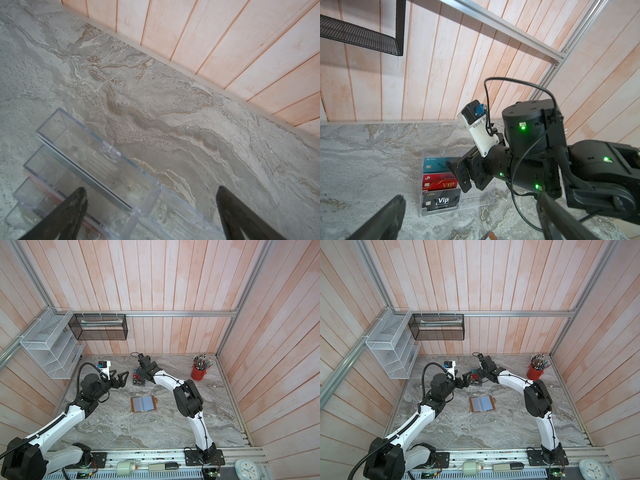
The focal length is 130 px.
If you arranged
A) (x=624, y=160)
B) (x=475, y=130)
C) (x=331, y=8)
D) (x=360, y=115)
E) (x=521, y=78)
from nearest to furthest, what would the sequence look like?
(x=624, y=160) → (x=475, y=130) → (x=331, y=8) → (x=360, y=115) → (x=521, y=78)

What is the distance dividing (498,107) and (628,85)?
0.51 metres

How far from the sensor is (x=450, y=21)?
1.328 ft

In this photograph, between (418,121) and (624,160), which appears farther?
(418,121)

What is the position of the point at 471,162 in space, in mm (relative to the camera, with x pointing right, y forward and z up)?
(-16, 231, -69)

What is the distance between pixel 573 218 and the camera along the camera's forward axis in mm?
70

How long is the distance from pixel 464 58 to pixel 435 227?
481 millimetres

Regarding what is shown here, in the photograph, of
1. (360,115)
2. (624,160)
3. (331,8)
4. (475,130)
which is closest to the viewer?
(624,160)

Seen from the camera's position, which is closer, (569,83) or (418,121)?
(418,121)

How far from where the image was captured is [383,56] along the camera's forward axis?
0.36 meters

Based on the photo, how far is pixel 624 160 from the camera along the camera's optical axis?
0.524 feet

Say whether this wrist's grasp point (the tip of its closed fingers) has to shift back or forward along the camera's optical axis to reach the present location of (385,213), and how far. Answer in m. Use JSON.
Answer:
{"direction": "back", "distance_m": 0.023}

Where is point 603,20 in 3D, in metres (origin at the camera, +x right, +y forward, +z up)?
(0.518, 0.624, 0.392)

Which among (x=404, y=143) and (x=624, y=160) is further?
(x=404, y=143)

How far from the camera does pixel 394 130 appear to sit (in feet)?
1.40

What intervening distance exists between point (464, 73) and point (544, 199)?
50.3 centimetres

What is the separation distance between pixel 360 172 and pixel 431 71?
1.103ft

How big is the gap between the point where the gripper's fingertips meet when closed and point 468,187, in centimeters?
17.9

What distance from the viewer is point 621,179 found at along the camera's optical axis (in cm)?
14.3

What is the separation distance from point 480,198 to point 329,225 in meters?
0.32

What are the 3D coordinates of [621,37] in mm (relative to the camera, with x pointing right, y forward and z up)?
(556, 586, 302)

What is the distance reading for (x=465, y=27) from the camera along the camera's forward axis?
0.44 metres

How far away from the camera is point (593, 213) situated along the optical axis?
158 millimetres

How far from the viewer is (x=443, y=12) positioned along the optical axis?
15.08 inches

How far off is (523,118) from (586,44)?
73.9cm

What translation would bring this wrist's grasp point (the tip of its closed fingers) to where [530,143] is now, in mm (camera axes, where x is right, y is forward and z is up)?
(71, 81, 25)

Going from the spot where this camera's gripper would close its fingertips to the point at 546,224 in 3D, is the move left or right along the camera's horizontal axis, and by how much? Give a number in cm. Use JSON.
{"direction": "right", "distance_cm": 4.8}
